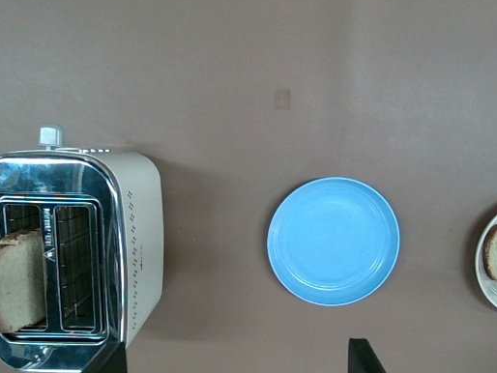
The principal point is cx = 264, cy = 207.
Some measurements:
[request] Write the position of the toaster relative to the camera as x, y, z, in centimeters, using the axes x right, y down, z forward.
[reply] (-17.7, -0.5, 38.5)
